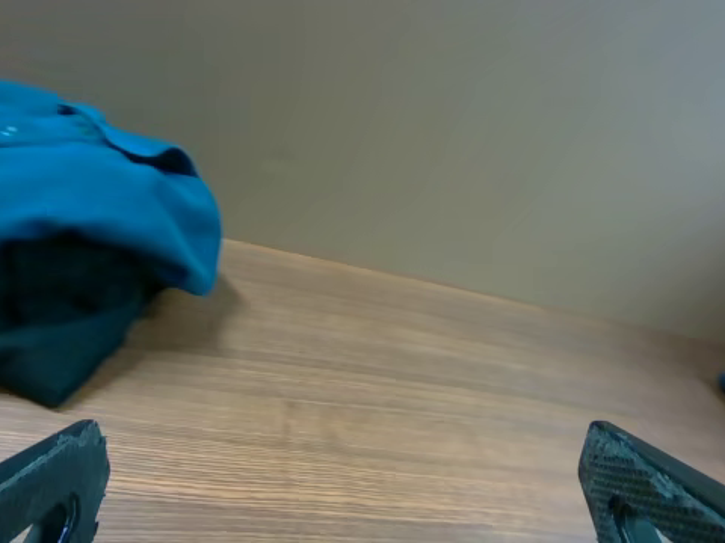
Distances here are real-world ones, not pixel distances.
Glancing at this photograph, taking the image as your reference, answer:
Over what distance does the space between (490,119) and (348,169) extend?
17.9 centimetres

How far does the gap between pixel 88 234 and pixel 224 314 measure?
0.17m

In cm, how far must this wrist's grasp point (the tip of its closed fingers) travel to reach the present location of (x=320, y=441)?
29.5

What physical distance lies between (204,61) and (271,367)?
1.081ft

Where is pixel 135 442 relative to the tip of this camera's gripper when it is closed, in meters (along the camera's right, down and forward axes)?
(-0.147, 0.079, 0.222)

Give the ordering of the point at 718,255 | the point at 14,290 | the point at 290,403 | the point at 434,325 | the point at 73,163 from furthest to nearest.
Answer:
the point at 718,255 → the point at 434,325 → the point at 290,403 → the point at 73,163 → the point at 14,290

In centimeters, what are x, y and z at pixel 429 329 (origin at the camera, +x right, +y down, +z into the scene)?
(7.9, 6.8, 57.9)

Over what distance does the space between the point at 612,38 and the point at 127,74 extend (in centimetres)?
53.6

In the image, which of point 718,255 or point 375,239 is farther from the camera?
point 718,255

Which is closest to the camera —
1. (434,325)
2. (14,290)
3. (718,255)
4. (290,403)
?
(14,290)

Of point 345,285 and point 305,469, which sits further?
point 345,285

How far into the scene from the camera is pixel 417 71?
1.794 feet

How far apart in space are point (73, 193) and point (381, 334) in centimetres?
32.6

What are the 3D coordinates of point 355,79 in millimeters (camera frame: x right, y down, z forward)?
(-8, -213, 541)

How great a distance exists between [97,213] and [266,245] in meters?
0.31

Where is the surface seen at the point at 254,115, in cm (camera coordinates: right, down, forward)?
(-12.1, -17.5, 54.6)

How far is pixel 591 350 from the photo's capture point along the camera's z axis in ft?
2.21

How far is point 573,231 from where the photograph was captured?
27.14 inches

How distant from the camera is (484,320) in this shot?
0.65 meters

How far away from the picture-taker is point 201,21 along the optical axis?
492 millimetres

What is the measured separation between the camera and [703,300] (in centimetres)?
79.6

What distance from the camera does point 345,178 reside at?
601mm

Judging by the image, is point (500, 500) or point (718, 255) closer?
point (500, 500)

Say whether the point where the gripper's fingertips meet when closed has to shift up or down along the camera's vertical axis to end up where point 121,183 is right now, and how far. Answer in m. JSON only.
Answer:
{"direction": "up", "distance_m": 0.100}

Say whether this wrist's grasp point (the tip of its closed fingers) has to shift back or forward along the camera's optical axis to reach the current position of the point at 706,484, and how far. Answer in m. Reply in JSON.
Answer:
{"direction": "back", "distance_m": 0.025}

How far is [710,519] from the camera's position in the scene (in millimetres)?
64

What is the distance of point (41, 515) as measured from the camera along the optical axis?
74 mm
